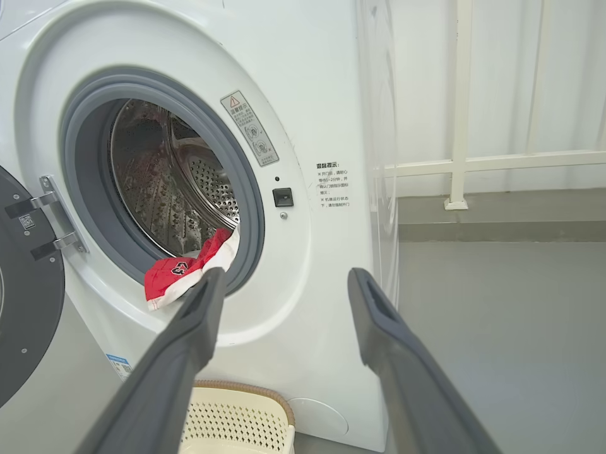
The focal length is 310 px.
Hey, which is nearer the camera, the white railing at (505, 161) or pixel (158, 226)? Use a full sentence. Answer: In the comparison between the white railing at (505, 161) and pixel (158, 226), the closer to the camera is pixel (158, 226).
Hey, which is nearer the camera, pixel (310, 328) or pixel (522, 380)? Use a full sentence. Answer: In the comparison between pixel (310, 328) and pixel (522, 380), the closer to the camera is pixel (310, 328).
Hey, which is nearer the camera, pixel (599, 420) or pixel (565, 365)? Use a full sentence. Answer: In the comparison between pixel (599, 420) and pixel (565, 365), the closer to the camera is pixel (599, 420).
Hey, which is nearer the camera, pixel (30, 46) or pixel (64, 159)? Use a full sentence. Answer: In the comparison between pixel (30, 46) and pixel (64, 159), the closer to the camera is pixel (30, 46).
How much is the distance from pixel (599, 420) to the white railing at (505, 161)? Use a full sentence. Answer: The distance separating pixel (599, 420) and the white railing at (505, 161) is roughly 68.8 cm.
Now find how far pixel (310, 328) is from pixel (158, 226). Use a full sentence. Answer: Taking depth into account, pixel (158, 226) and pixel (310, 328) are 38.4 cm apart.
Please estimate how far pixel (565, 365) lies from pixel (30, 46). Use a full sentence. Answer: The straight-line distance between pixel (565, 365) and pixel (30, 46) is 97.0 cm.
